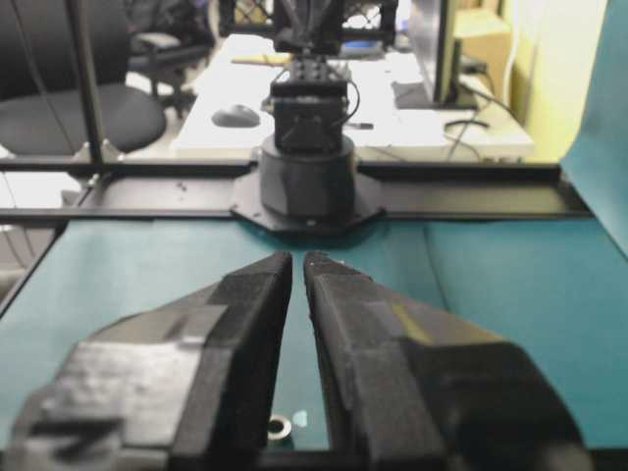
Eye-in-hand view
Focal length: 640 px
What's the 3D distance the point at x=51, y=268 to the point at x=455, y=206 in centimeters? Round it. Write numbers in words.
fifty-one centimetres

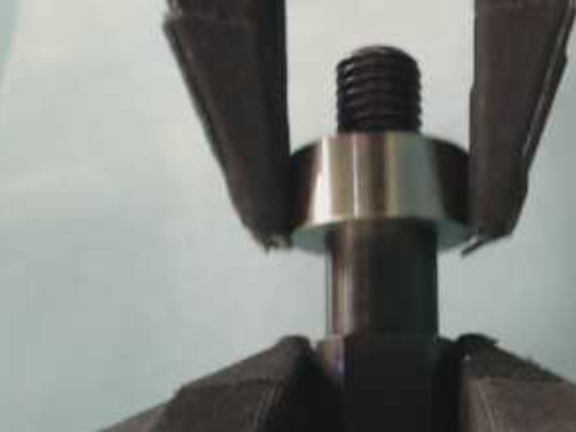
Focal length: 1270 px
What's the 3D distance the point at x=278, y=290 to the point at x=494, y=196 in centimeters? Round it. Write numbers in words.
thirteen centimetres

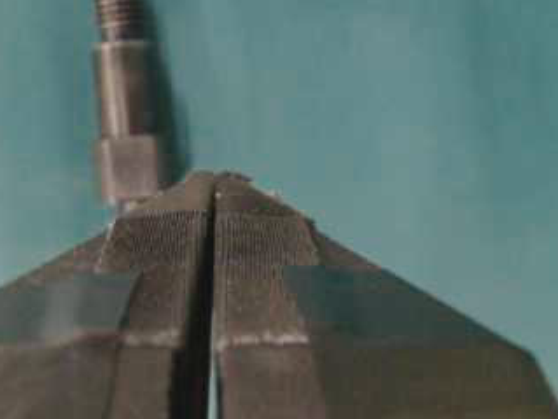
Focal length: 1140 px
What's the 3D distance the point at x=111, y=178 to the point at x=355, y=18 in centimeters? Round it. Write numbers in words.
seven centimetres

